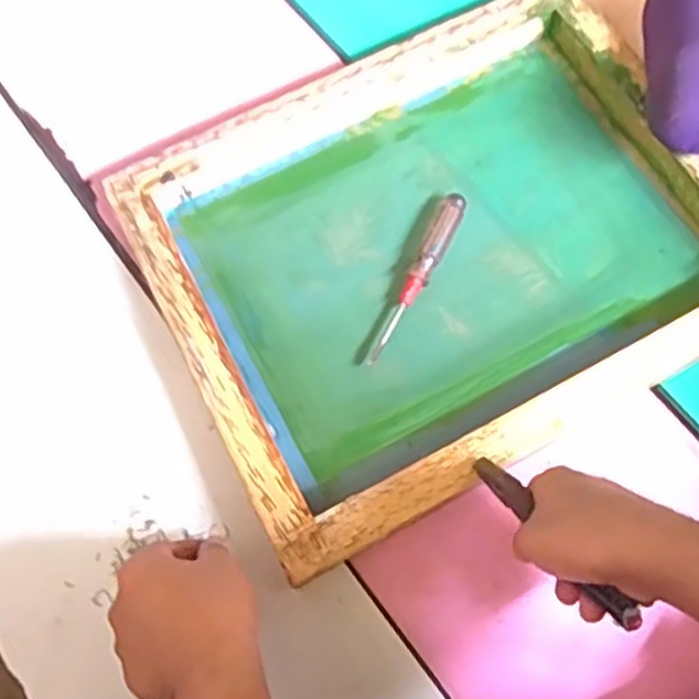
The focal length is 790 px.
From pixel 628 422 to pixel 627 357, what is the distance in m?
0.05

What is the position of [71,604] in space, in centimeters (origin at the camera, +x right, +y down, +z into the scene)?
(-20.5, 18.9, 59.6)

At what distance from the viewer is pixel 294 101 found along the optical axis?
686 mm

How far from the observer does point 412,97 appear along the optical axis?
70.9 centimetres

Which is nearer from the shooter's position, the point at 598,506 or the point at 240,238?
the point at 598,506

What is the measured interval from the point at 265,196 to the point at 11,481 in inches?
12.27

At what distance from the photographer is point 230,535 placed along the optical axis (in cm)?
60.3

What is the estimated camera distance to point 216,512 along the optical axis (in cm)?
61.1

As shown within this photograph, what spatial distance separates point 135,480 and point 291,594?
154 mm

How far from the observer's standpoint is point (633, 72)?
0.68 m

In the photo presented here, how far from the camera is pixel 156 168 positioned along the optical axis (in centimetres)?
66.6

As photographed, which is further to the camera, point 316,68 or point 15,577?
point 316,68

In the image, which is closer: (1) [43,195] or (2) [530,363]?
(2) [530,363]

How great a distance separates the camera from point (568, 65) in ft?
2.36

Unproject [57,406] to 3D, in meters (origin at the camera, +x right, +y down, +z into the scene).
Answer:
(-0.238, 0.046, 0.658)

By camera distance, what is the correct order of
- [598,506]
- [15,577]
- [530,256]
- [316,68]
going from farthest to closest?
1. [316,68]
2. [530,256]
3. [15,577]
4. [598,506]

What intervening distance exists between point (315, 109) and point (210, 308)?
0.20 meters

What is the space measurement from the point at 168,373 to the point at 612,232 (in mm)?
389

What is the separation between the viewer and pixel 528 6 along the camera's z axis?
0.71m

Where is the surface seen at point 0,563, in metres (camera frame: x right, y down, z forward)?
(-0.262, 0.161, 0.608)

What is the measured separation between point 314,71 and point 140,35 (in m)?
0.17

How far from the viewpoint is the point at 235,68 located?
0.76 metres

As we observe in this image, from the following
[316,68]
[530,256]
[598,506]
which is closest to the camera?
[598,506]
